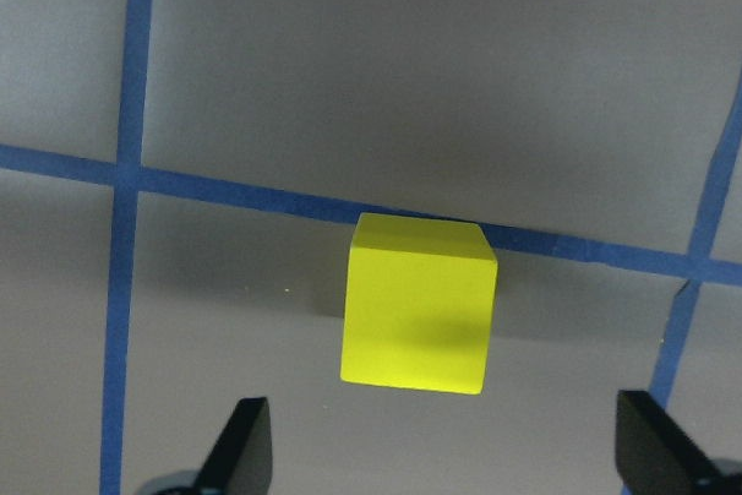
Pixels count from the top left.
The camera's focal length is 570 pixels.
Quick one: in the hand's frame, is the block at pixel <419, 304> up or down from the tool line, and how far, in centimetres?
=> 2.2 centimetres up.
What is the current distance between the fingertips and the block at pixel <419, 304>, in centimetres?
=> About 3.4 centimetres.
